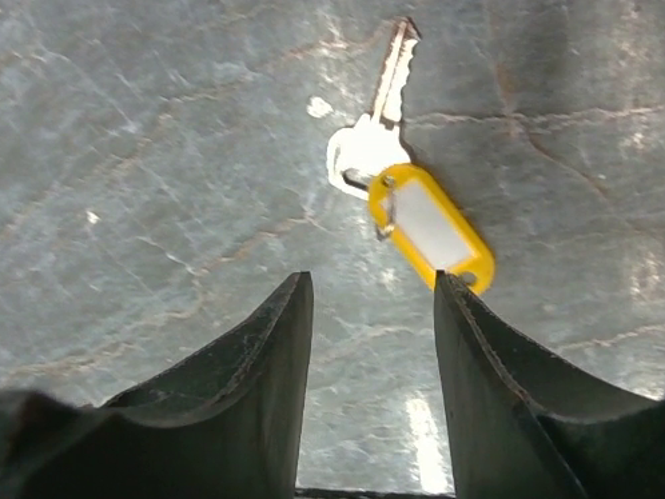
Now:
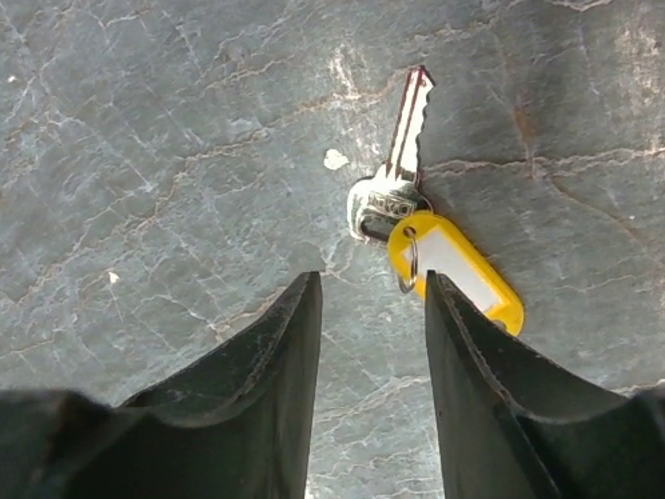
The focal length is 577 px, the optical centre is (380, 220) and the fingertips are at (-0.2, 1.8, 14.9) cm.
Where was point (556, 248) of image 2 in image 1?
[528, 204]
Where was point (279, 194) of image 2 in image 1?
[262, 139]
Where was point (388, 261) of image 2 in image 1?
[366, 210]
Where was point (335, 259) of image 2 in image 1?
[314, 207]
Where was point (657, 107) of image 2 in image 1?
[632, 69]
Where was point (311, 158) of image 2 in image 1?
[296, 104]
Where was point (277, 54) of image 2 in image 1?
out of view
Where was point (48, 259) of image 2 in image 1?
[26, 197]
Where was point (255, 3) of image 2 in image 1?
out of view
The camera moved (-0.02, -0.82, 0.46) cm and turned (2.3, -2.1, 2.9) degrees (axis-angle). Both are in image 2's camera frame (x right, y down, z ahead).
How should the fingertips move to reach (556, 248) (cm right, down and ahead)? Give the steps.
Same point in image 1: (528, 204)
Lens distortion: small
Without the rotation = (528, 204) rotated by (-2.3, 2.1, -2.9) degrees = (550, 219)
Shift in y = 219 - 248 = -29 px
Pixels from centre = 219 - 220 = -1 px
Depth = (focal length * move down - pixels from centre * move ahead) / shift = (577 * (-0.82) - (-1) * 0.46) / (-29) = (-473.14 - (-0.46)) / (-29) = -472.68 / (-29) = 16.3 cm
Right of the camera = (x - centre x) * depth / focal length = (556 - 380) * 16.3 / 577 = 5.0 cm
Down from the camera = (y - centre y) * depth / focal length = (248 - 220) * 16.3 / 577 = 0.8 cm
From the fingertips = (right, down, depth) - fingertips = (5.0, 0.8, 16.3) - (-0.2, 1.8, 14.9) = (5.2, -1.0, 1.4) cm
Between the fingers? no
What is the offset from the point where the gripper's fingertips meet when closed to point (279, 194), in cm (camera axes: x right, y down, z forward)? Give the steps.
Same point in image 1: (262, 139)
Lens distortion: small
Without the rotation = (262, 139) rotated by (-2.3, 2.1, -2.9) degrees = (281, 168)
Shift in y = 168 - 194 = -26 px
Pixels from centre = 168 - 220 = -52 px
Depth = (focal length * move down - pixels from centre * move ahead) / shift = (577 * (-0.82) - (-52) * 0.46) / (-26) = (-473.14 - (-23.92)) / (-26) = -449.22 / (-26) = 17.3 cm
Right of the camera = (x - centre x) * depth / focal length = (279 - 380) * 17.3 / 577 = -3.0 cm
Down from the camera = (y - centre y) * depth / focal length = (194 - 220) * 17.3 / 577 = -0.8 cm
From the fingertips = (right, down, depth) - fingertips = (-3.0, -0.8, 17.3) - (-0.2, 1.8, 14.9) = (-2.8, -2.6, 2.4) cm
Between the fingers? no
